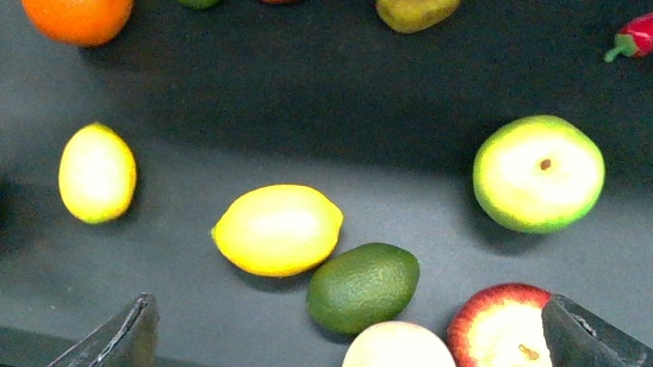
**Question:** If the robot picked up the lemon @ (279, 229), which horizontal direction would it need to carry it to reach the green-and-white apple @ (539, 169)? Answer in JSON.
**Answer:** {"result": "right"}

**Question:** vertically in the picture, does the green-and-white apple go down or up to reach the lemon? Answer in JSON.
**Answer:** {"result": "down"}

